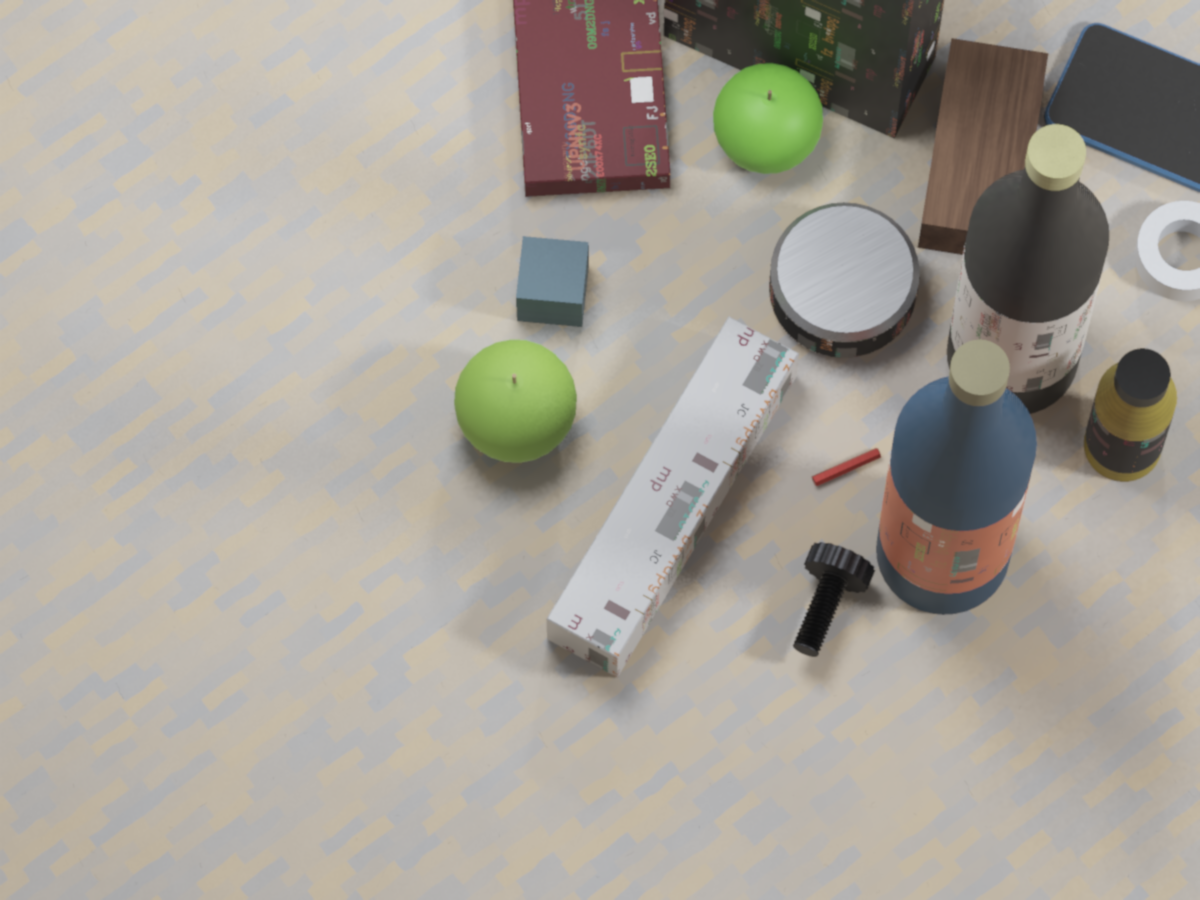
**Range to the spot at pixel (793, 134), in m?**
2.88 metres or so.

**Range to the bolt at (829, 591), in m?**
2.82 metres or so.

**Range to the box at (672, 497), in m?**
2.82 metres or so.

**Range to the spot at pixel (300, 655), in m?**
2.83 metres or so.

